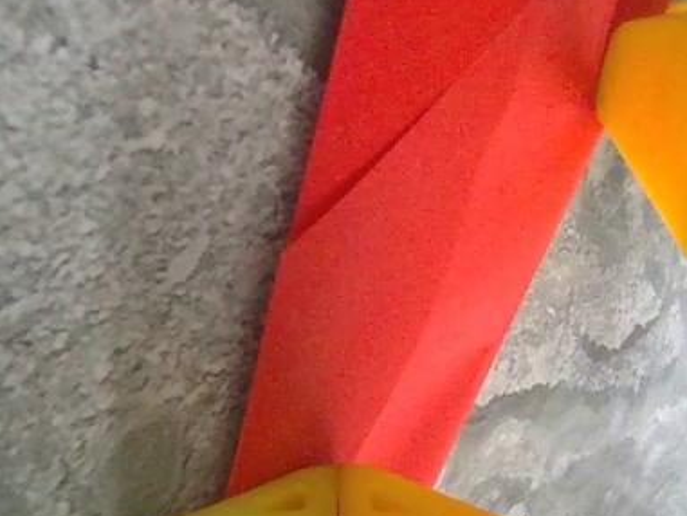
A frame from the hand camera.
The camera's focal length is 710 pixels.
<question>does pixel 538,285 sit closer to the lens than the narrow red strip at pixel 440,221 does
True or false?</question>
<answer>false</answer>
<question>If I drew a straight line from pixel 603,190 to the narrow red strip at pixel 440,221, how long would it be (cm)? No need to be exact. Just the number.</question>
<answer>6</answer>
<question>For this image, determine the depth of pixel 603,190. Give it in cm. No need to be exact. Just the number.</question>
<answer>14</answer>
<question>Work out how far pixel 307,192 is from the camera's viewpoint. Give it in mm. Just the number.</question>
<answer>79</answer>
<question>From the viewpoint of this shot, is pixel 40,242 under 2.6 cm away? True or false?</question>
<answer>false</answer>
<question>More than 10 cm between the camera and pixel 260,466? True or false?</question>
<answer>false</answer>
